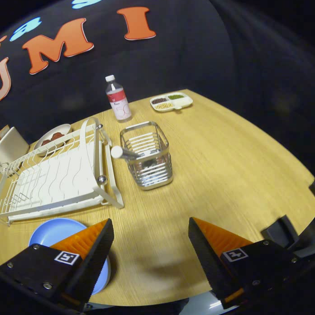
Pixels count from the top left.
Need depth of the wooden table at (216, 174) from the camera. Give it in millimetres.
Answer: around 262 millimetres
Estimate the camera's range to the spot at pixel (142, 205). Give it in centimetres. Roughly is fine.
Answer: around 25 centimetres
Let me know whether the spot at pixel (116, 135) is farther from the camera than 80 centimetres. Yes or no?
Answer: no
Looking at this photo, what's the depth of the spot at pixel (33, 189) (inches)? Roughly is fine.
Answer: around 12 inches
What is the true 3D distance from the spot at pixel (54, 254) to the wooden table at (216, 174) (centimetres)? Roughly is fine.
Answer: around 27 centimetres
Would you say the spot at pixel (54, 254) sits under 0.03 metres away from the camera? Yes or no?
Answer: no
